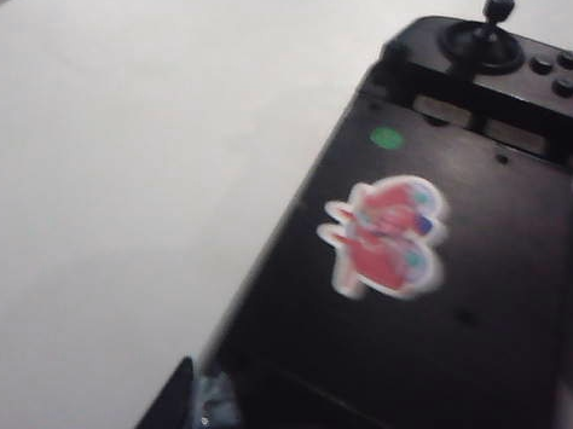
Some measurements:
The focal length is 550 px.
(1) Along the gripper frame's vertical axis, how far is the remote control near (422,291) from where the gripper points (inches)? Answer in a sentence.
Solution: For the arm to point straight at the remote control near (422,291), its up/down shift in gripper coordinates is 1.0 in down.
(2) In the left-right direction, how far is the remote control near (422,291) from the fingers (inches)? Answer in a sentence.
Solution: Measured sideways from the fingers, the position of the remote control near (422,291) is 2.2 in right.
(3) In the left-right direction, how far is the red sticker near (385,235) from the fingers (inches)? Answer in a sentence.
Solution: Measured sideways from the fingers, the position of the red sticker near (385,235) is 1.9 in right.
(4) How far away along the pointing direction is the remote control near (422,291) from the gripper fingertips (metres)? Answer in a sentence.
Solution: The forward distance from the fingertips along the tool axis to the remote control near (422,291) is 0.049 m.
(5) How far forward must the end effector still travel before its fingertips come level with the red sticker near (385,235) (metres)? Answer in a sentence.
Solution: Only counting the approach direction, the red sticker near (385,235) is forward of the fingertip plane by 0.065 m.
